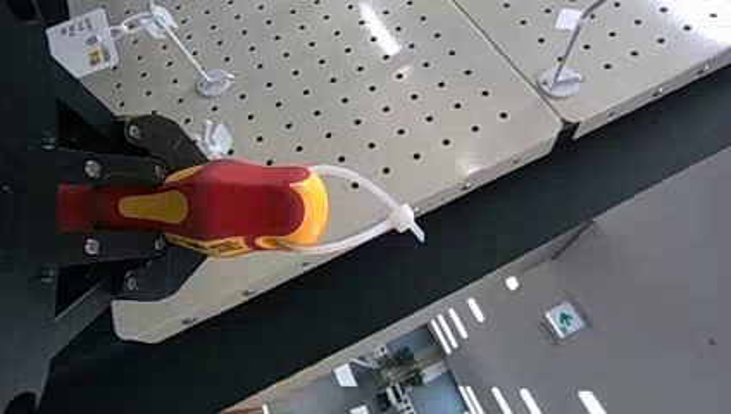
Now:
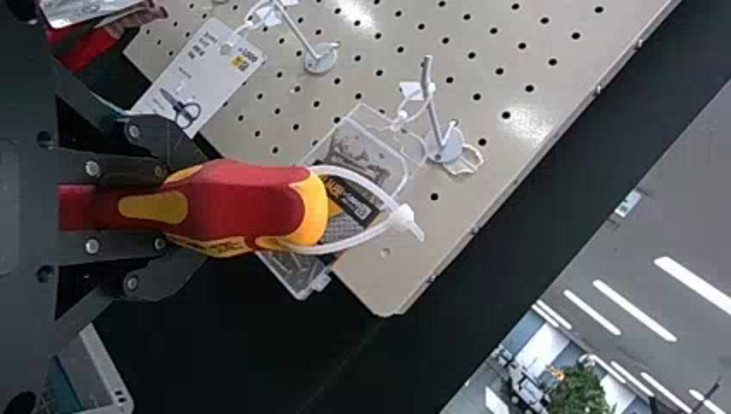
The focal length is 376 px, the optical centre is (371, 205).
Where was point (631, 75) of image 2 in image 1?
[458, 210]
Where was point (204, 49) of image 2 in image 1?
[76, 31]
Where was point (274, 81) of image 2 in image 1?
[167, 85]
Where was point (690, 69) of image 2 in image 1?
[505, 226]
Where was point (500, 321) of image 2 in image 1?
[235, 387]
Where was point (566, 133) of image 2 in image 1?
[380, 238]
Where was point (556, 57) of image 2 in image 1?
[391, 167]
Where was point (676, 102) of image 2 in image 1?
[480, 251]
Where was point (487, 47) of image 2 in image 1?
[344, 133]
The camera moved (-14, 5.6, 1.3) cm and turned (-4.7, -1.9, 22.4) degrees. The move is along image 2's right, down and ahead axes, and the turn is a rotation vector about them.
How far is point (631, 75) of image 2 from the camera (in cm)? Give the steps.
Same point in image 1: (458, 210)
Lens distortion: small
Corrected for the turn = (458, 210) rotated by (4.7, 1.9, -22.4) degrees = (461, 143)
Parallax in x = 461 − 631 = -170 px
Pixels from centre = 461 − 371 = 90 px
Depth = (focal length × move right − pixels from centre × move ahead) ÷ parallax = (376 × (-14) − 90 × 1.3) ÷ (-170) = (-5264 − 117) ÷ (-170) = -5381 ÷ (-170) = 31.7 cm
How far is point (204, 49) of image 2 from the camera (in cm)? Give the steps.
Same point in image 1: (76, 31)
Lens distortion: small
Corrected for the turn = (76, 31) rotated by (4.7, 1.9, -22.4) degrees = (38, 124)
Parallax in x = 38 − 204 = -166 px
Pixels from centre = 38 − 371 = -333 px
Depth = (focal length × move right − pixels from centre × move ahead) ÷ parallax = (376 × (-14) − (-333) × 1.3) ÷ (-166) = (-5264 − (-432.9)) ÷ (-166) = -4831.1 ÷ (-166) = 29.1 cm
